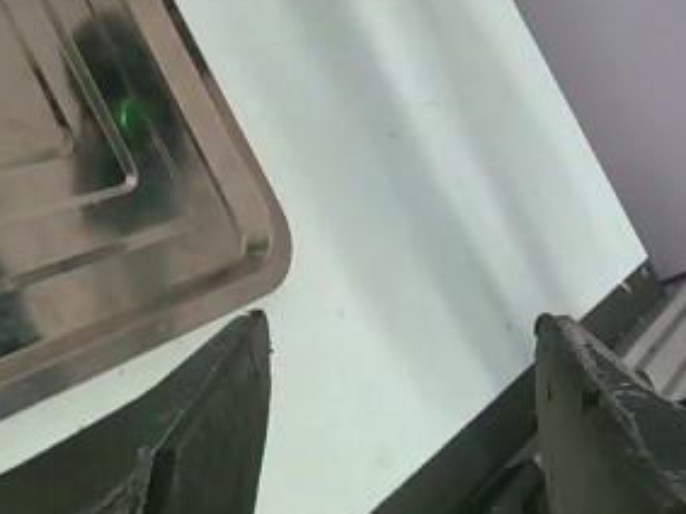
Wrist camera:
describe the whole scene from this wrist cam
A shiny metal tray with stepped ridges sits on a pale tabletop, partly cut off at the upper left. Two dark, worn gripper fingers come in from the bottom, spread apart with nothing between them but the table surface and its dark edge. Beyond the table there's a plain greyish-purple area at the upper right and some light slatted material at the lower right.

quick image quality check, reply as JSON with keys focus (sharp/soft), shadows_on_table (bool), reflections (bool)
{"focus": "soft", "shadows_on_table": true, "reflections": true}

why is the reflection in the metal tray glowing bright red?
The bright spot reflected in the tray is green, not red.

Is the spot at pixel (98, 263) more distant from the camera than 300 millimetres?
Yes

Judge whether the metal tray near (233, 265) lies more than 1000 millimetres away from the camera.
No

